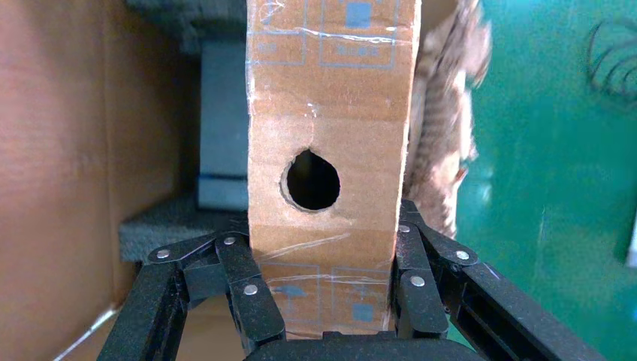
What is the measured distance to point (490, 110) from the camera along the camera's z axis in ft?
1.216

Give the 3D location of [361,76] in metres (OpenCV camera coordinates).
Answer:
(0.012, -0.031, 0.095)

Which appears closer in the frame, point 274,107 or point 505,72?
point 274,107

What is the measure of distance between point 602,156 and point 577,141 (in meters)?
0.036

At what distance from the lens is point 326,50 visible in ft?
0.309

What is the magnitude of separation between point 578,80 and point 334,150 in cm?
40.2

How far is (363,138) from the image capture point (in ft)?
0.324

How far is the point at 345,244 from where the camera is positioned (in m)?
0.107

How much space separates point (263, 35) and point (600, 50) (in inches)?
16.99

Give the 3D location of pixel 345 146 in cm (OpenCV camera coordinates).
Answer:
(0.7, -1.2, 10.0)

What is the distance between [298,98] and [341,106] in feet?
0.043

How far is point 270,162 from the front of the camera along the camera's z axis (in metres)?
0.104

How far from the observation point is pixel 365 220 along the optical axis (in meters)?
0.105

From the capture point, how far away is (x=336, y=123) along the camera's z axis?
0.099 metres

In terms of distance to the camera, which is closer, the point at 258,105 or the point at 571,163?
the point at 258,105

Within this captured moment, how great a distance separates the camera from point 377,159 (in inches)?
3.93

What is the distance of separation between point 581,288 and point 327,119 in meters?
0.479

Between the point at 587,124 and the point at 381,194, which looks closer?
the point at 381,194

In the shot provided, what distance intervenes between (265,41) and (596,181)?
45.0 cm

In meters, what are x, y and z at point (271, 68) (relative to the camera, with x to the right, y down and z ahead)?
(-0.015, -0.034, 0.097)

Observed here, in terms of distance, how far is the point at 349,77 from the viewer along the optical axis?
3.74 inches
